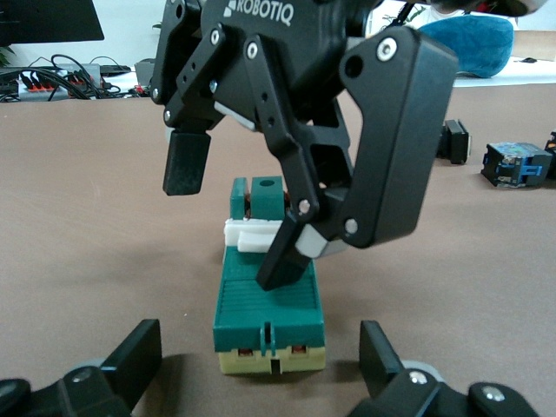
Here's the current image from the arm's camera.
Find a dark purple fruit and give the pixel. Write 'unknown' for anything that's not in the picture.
unknown

Which is nearer to the camera, would you say: the spot at [251, 82] or the spot at [523, 160]?
The spot at [251, 82].

